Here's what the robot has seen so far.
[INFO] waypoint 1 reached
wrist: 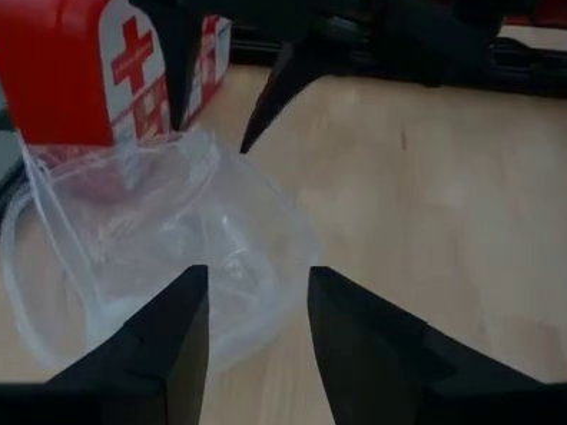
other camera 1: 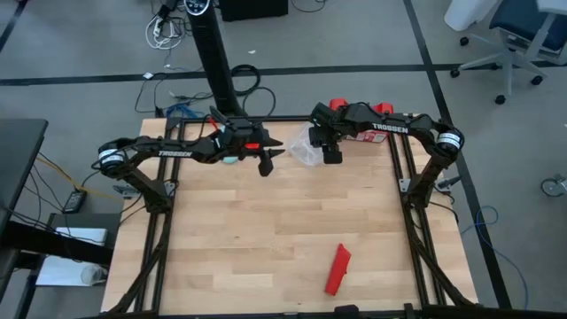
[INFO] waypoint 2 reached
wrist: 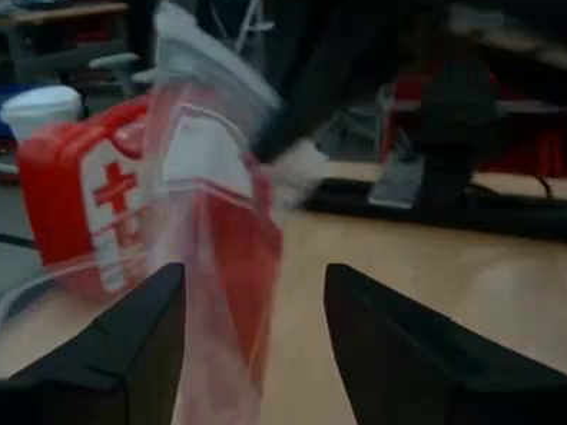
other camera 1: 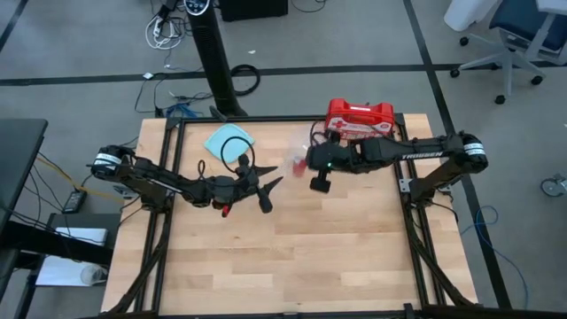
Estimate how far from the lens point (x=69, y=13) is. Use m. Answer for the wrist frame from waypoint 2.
3.295
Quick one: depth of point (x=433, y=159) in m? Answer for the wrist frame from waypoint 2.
0.556
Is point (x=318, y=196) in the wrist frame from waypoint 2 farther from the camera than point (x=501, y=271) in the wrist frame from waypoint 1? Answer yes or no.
yes
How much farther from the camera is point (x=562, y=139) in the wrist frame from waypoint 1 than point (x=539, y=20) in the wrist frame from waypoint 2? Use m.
0.309
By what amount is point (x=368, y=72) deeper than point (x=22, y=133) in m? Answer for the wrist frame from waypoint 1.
0.203
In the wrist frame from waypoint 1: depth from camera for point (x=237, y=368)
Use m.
0.270
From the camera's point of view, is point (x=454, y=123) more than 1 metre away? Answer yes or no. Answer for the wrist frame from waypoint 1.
no
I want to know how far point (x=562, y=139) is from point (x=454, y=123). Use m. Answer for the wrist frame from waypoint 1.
0.094
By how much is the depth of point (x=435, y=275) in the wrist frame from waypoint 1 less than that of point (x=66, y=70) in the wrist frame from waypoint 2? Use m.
2.946
